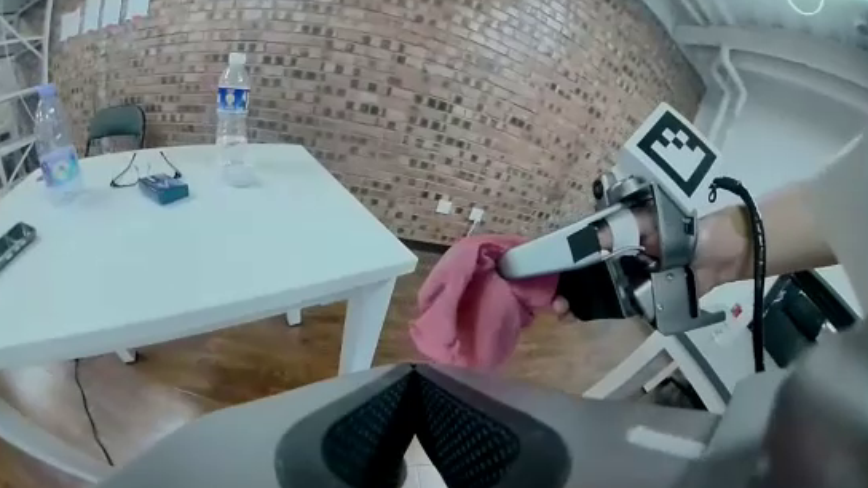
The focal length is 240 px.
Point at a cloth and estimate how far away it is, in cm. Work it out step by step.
Location: (469, 308)
Opposite edges: (435, 267), (518, 336)
Size in pixels = sqrt((518 - 435)^2 + (336 - 267)^2) = 108 px
Real size: about 9.7 cm
Depth = focal length * real size / size in pixels = 240 * 9.7 / 108 = 21.6 cm
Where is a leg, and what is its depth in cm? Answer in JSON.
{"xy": [364, 327], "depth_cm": 40.7}
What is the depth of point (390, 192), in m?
1.540
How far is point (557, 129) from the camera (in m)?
1.387
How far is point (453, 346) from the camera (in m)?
0.200
